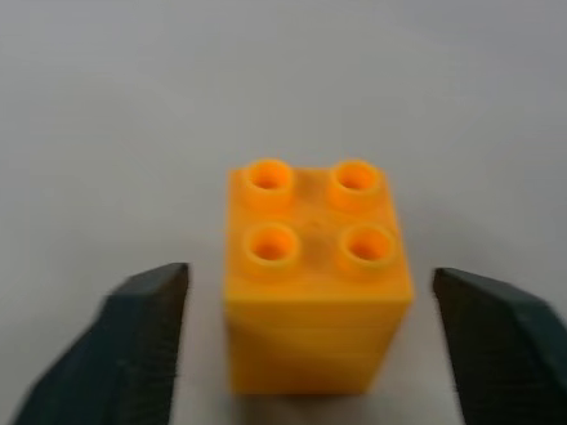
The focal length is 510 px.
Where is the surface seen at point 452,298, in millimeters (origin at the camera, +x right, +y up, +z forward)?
(31, -16, 93)

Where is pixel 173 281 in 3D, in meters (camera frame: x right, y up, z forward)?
(-0.019, -0.012, 0.088)

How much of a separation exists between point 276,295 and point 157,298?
0.063 ft

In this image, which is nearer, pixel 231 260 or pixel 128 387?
pixel 128 387

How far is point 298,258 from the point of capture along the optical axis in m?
0.086

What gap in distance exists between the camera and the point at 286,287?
0.084m

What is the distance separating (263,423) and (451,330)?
4.1cm

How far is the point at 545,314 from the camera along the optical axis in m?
0.072

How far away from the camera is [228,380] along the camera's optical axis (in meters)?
0.105

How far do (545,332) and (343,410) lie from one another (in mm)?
47

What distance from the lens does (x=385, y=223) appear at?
3.63 inches

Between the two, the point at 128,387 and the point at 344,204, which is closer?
the point at 128,387

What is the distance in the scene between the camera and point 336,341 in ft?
0.301

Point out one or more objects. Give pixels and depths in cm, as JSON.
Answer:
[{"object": "orange-yellow cube", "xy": [312, 277], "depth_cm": 8.6}]

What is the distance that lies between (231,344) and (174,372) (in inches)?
0.46

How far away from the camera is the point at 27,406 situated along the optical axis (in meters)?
0.062

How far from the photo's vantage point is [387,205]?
0.096m
